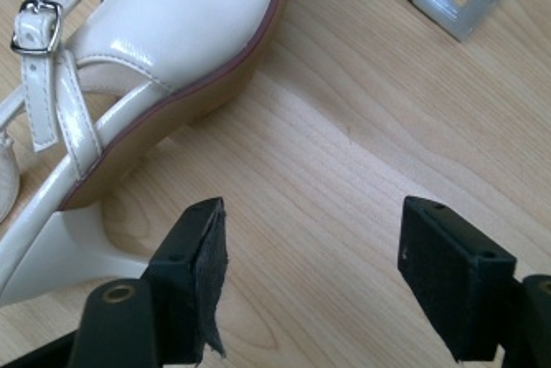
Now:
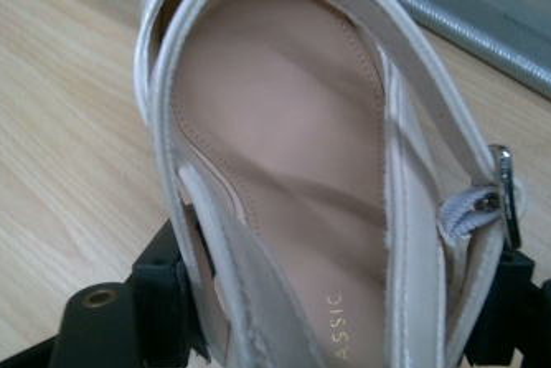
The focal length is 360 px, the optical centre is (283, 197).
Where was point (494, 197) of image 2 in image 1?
moved
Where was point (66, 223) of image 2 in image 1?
out of view
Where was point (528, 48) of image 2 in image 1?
out of view
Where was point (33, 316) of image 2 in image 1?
out of view
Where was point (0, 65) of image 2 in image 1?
out of view
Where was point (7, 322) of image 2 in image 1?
out of view
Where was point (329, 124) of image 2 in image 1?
out of view
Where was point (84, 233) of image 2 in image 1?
out of view
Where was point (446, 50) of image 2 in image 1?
out of view
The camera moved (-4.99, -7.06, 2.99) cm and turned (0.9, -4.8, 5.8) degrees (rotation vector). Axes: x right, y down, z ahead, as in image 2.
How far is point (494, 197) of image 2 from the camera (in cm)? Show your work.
Same point in image 1: it moved, so can't triangulate
Depth by eye ≈ 7.2 cm
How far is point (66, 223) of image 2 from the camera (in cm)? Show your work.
Same point in image 1: out of view, so can't triangulate
Depth by eye ≈ 15.9 cm
